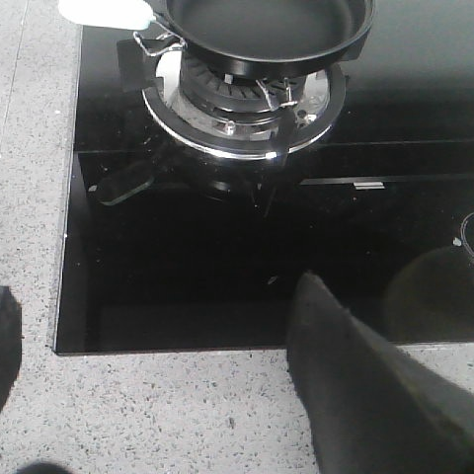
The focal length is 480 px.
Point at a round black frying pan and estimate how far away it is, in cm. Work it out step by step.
Pixel: (247, 39)
Endpoints: (185, 39), (363, 39)
Size in the image = 363 - 185 = 178 px
Real size: about 12.8 cm
Depth = focal length * real size / size in the image = 480 * 12.8 / 178 = 34.5 cm
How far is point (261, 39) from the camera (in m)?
0.368
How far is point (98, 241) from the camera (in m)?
0.353
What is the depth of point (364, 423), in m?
0.082
